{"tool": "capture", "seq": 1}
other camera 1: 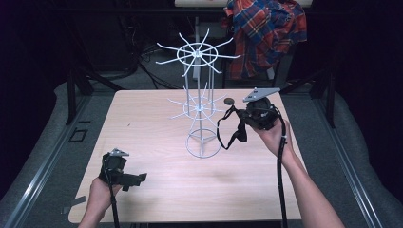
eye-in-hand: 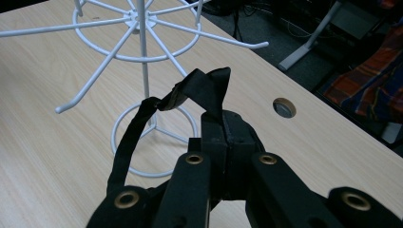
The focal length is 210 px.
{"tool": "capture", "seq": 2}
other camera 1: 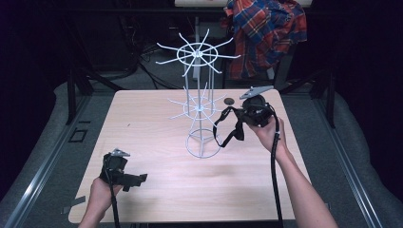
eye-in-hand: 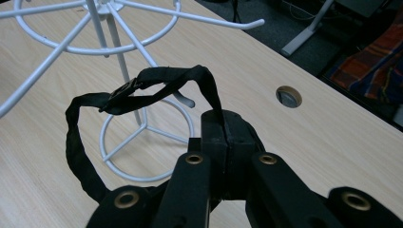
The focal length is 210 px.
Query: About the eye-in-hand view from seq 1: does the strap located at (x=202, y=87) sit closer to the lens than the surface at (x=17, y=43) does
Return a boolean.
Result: true
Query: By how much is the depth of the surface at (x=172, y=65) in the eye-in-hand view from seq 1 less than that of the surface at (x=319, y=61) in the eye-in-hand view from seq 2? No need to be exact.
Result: 90 cm
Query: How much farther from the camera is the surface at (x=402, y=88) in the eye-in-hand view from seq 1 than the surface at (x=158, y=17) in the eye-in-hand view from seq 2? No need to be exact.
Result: 32 cm
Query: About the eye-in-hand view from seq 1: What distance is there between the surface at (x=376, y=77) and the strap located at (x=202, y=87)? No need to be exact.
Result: roughly 102 cm
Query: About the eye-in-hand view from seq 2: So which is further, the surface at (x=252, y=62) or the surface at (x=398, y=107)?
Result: the surface at (x=398, y=107)
